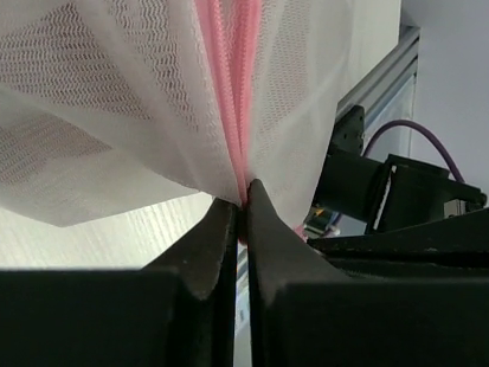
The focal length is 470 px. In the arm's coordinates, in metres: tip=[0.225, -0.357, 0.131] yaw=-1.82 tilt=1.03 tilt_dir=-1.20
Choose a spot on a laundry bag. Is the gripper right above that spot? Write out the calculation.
Laundry bag: pixel (65, 65)
Going straight down, the gripper lands at: (29, 118)
Error right in the image: about -0.033 m (as if seen from straight overhead; perspective puts the point's pixel right of the landing spot)
Error up in the image: about 0.042 m
Image right, in the arm's axes = (cos(yaw), sin(yaw)) = (cos(-1.82), sin(-1.82)) = (-0.247, -0.969)
Image up, in the arm's axes = (-sin(yaw), cos(yaw)) = (0.969, -0.247)
Move = error right * image right + error up * image up = -0.033 * (-0.247, -0.969) + 0.042 * (0.969, -0.247) = (0.049, 0.022) m
Goal = tip + move = (0.225, -0.357) + (0.049, 0.022) = (0.274, -0.335) m
Length of the move = sqrt(0.049^2 + 0.022^2) = 0.054 m
Lined up (within 0.02 m)? 0.054 >= 0.02, so no
